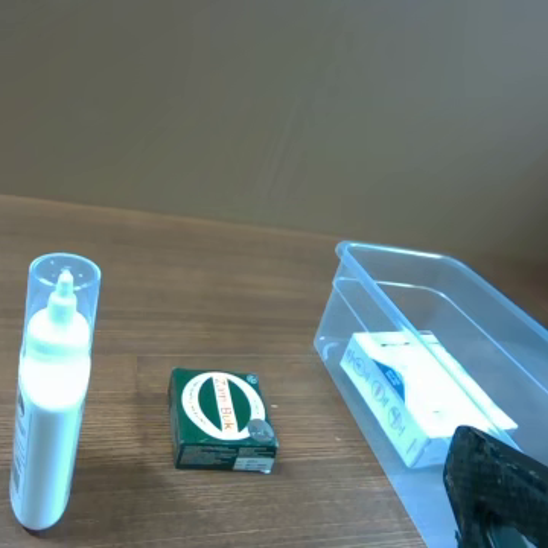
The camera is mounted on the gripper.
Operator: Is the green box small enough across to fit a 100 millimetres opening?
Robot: yes
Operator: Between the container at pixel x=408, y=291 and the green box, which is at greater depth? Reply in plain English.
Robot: The container, I'd say.
